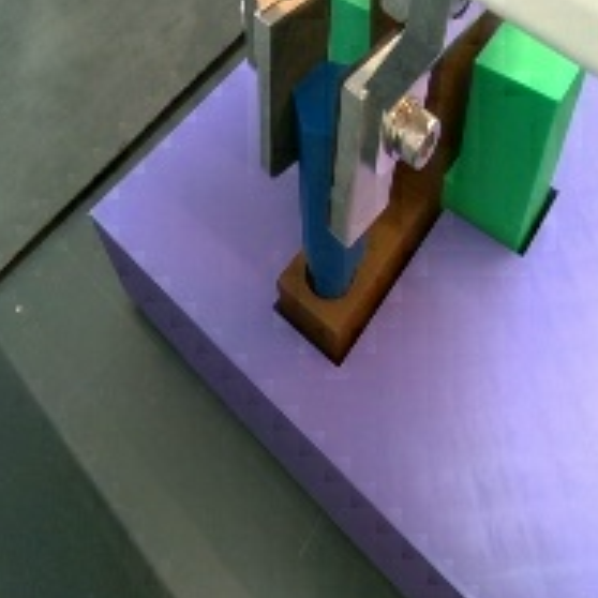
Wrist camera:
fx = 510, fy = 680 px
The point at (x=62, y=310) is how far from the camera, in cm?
28.1
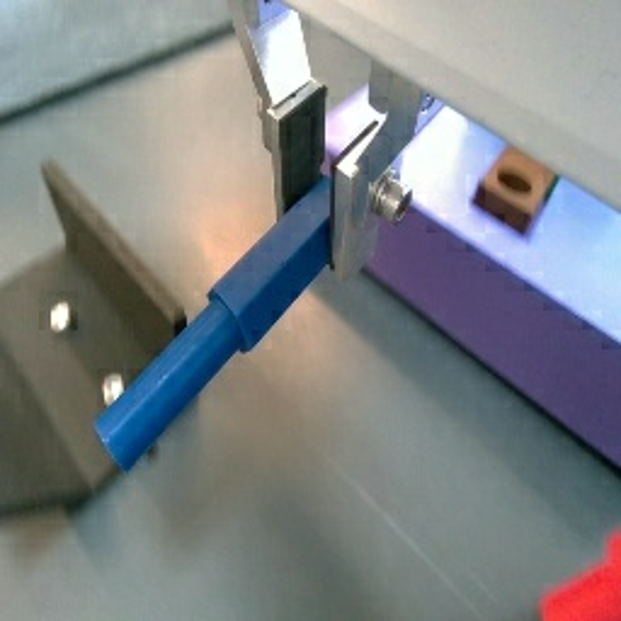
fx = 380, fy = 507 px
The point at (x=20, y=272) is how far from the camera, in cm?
21.9
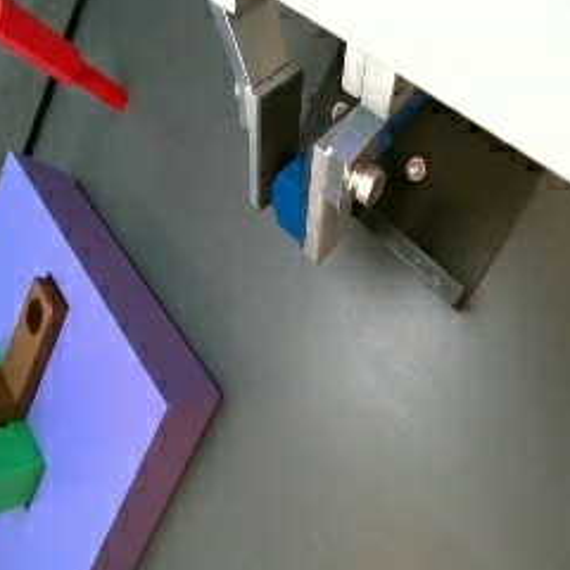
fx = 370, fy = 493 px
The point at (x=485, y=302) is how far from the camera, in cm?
18.4
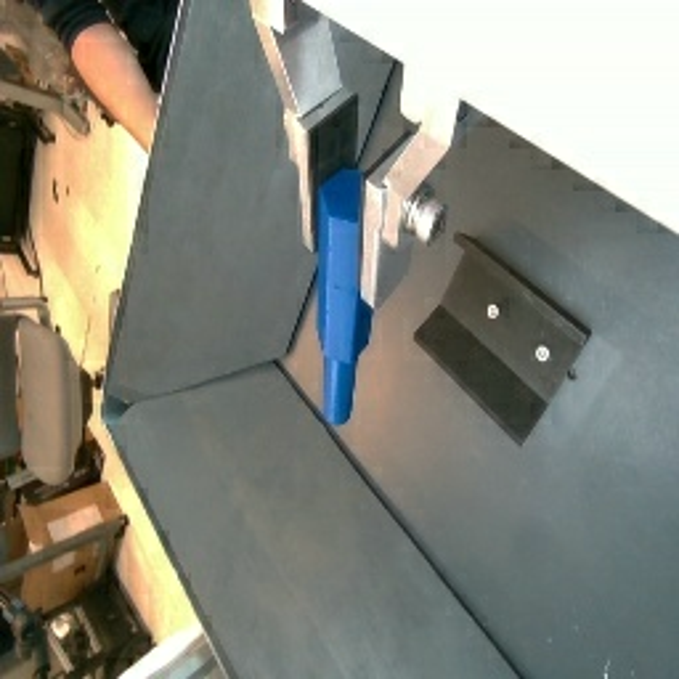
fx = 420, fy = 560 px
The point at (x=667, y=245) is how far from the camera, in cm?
31.1
